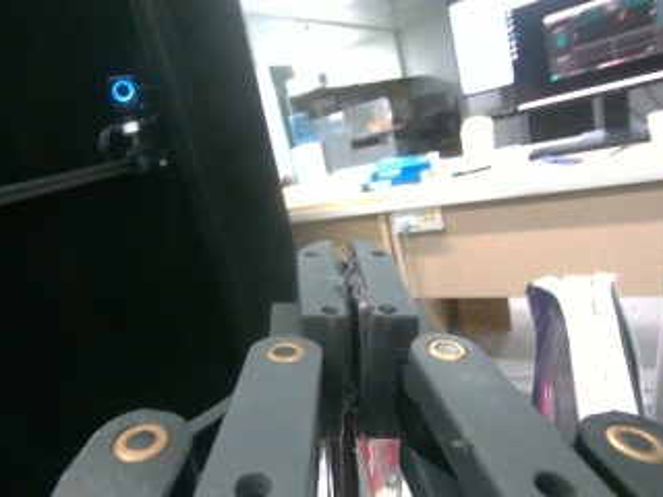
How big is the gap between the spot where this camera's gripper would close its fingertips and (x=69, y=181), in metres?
1.23

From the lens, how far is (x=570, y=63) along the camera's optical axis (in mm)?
1582

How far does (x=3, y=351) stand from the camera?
1.00m

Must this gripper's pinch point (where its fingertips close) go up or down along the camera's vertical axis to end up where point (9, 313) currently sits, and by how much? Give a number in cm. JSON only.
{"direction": "down", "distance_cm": 14.9}

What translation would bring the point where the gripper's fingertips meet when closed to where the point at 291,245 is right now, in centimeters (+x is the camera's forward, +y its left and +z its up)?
(136.7, 13.5, 1.7)

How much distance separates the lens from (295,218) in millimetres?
1780

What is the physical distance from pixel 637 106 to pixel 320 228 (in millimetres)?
1206

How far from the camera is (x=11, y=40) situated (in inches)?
40.64

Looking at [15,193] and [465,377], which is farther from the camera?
[15,193]

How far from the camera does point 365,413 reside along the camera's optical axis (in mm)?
82

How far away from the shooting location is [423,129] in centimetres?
485.2

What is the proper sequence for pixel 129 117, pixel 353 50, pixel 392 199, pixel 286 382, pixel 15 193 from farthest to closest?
pixel 353 50 → pixel 392 199 → pixel 129 117 → pixel 15 193 → pixel 286 382

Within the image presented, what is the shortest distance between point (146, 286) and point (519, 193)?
116.1 centimetres

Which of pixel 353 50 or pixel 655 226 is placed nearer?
pixel 655 226

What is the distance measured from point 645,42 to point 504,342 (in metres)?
1.14

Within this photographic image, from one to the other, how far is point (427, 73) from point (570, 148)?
134.73 inches

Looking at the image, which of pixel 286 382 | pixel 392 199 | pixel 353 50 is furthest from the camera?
pixel 353 50

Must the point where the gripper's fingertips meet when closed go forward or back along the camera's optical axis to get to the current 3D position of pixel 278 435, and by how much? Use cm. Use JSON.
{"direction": "back", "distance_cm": 5.9}

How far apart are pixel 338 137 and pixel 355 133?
191 millimetres

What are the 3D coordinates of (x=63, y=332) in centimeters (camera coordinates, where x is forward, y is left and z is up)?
(112.5, 70.1, -21.9)

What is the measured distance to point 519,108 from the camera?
1696mm

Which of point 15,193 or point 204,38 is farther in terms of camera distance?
point 204,38

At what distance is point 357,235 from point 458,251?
36.7 cm

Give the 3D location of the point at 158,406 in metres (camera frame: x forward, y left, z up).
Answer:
(1.377, 0.544, -0.499)

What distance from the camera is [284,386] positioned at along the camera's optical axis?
63 mm

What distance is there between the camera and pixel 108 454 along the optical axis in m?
0.05

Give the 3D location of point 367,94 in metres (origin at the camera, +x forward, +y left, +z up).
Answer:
(4.996, -0.391, 1.698)
